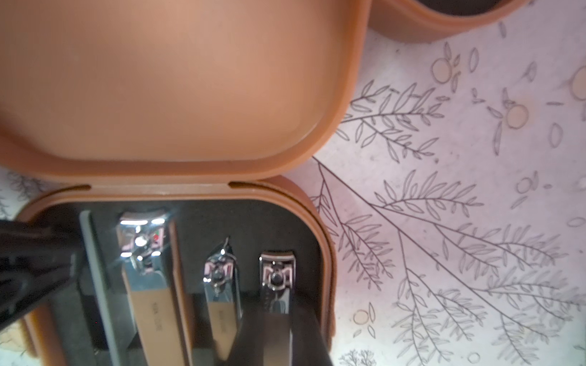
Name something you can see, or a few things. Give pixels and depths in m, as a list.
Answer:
- open brown case (326, 261): 0.091 m
- small clipper (275, 280): 0.093 m
- grey file (100, 299): 0.090 m

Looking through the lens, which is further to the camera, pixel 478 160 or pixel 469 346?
pixel 469 346

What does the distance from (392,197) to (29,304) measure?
0.415 ft

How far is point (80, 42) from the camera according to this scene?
60 mm

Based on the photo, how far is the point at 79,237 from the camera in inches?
3.25

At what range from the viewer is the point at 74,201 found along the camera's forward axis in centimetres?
7.8

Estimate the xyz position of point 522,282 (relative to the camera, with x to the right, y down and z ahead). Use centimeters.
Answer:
(10.1, 4.1, 11.6)

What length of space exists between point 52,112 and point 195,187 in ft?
0.151

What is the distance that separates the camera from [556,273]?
0.116m

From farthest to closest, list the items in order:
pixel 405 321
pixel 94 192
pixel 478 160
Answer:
1. pixel 405 321
2. pixel 478 160
3. pixel 94 192

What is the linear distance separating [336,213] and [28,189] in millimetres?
117

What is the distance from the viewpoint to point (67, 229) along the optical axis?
0.081m

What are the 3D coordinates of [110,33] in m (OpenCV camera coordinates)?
(-0.049, -0.037, 0.060)

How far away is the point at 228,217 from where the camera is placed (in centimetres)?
8.7

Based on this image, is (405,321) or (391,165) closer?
(391,165)

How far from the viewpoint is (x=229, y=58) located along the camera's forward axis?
6.5cm

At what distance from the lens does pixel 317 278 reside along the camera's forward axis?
0.322ft

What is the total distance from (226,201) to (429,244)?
0.085 metres
